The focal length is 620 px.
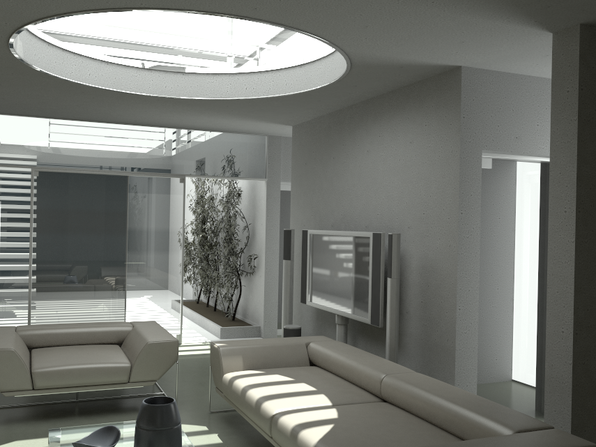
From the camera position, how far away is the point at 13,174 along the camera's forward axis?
6.95 m

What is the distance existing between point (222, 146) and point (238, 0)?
4704 millimetres

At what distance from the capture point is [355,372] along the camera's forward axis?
4.23 meters

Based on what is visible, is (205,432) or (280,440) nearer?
(280,440)

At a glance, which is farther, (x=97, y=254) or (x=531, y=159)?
(x=97, y=254)

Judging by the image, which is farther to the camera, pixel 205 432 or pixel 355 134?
pixel 355 134

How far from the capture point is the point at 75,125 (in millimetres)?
7215

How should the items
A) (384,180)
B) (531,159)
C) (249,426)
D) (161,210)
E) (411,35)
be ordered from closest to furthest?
(411,35), (249,426), (531,159), (384,180), (161,210)

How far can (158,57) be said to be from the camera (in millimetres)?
5456

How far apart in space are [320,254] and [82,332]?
2.33 meters

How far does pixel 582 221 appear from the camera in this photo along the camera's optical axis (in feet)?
11.8

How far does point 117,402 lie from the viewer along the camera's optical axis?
5.12 meters

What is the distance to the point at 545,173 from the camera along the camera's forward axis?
5086mm

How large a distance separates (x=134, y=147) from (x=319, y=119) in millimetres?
2360

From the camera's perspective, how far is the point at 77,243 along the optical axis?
7190 millimetres

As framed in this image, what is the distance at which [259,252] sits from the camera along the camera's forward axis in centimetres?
837

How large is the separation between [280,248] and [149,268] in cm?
185

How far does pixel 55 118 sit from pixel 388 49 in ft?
14.9

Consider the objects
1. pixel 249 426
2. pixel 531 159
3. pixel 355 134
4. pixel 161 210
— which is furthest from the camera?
pixel 161 210

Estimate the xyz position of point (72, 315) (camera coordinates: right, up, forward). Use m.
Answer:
(-2.65, -1.08, 7.17)

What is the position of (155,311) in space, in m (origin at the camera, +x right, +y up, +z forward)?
(-1.75, -1.08, 7.56)

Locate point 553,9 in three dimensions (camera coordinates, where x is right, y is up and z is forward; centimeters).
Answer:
(137, 115, 336)

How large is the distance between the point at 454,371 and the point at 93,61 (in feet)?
12.9
